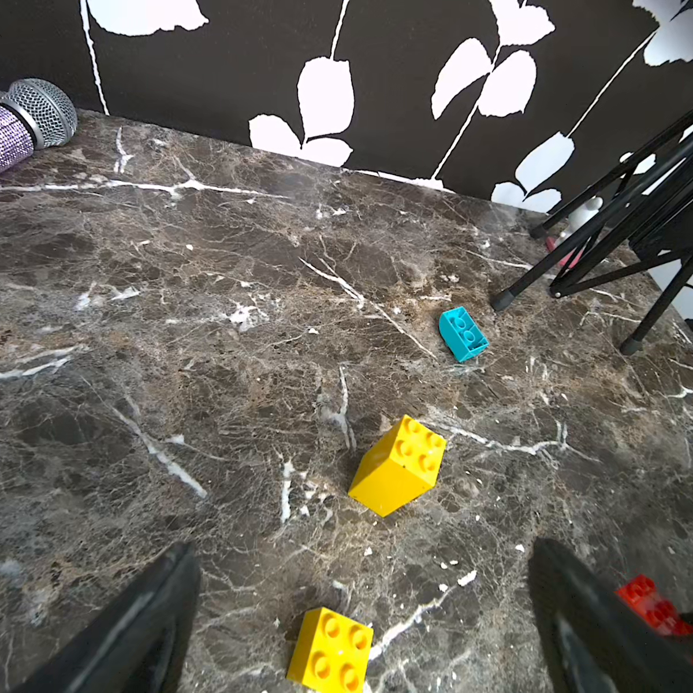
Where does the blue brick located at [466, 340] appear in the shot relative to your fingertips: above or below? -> Above.
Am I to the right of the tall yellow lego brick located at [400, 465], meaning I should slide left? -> No.
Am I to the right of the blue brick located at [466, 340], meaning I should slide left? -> No.
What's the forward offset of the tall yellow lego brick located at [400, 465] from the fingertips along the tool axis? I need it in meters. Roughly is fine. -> About 0.11 m.
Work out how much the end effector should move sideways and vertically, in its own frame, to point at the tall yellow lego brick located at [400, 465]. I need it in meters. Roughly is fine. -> 0.03 m to the right / 0.08 m down.
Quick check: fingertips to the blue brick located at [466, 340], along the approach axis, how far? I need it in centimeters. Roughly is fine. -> About 29 cm.
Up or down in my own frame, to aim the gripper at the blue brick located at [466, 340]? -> Down.
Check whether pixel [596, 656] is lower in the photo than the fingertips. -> Yes.
